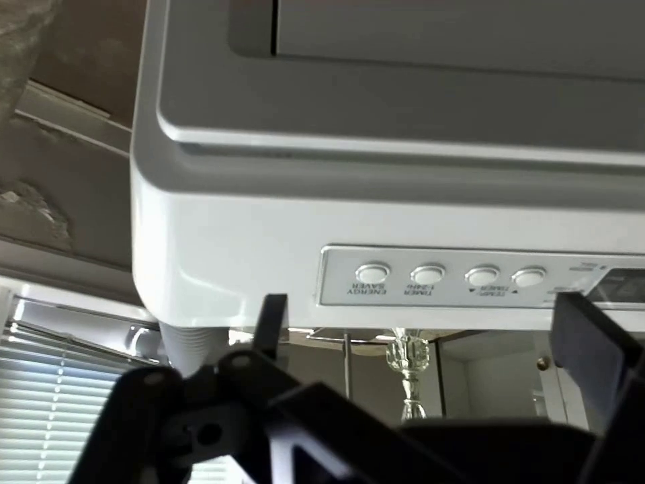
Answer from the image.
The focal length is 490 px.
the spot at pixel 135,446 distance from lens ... 3.5 in.
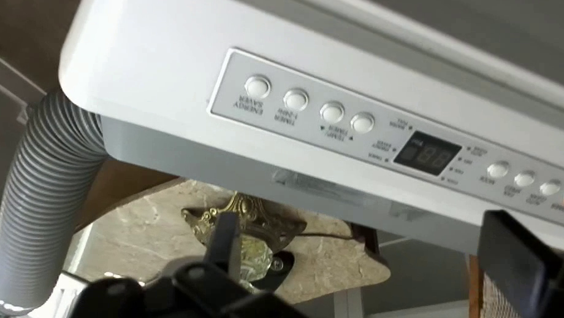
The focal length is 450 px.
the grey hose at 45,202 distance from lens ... 29.5 in.
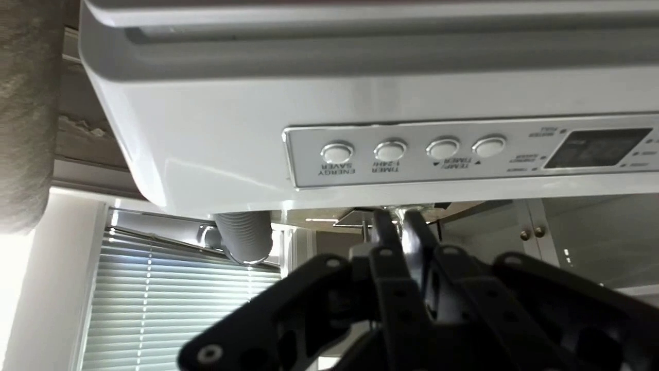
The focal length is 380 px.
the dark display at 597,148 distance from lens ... 7.5 in.
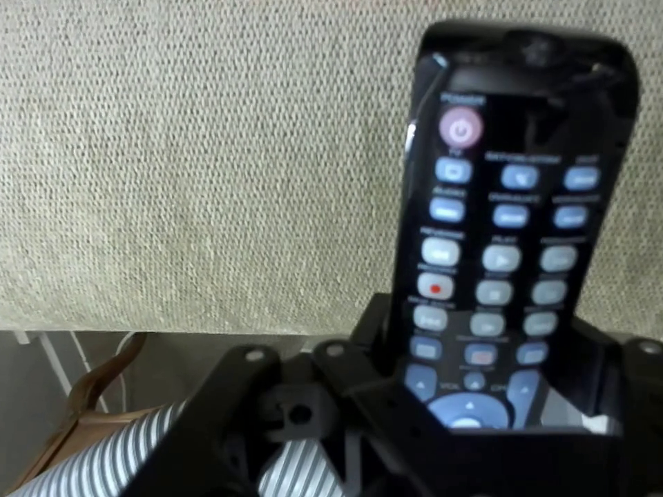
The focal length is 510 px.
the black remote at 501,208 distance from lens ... 4.4 in.
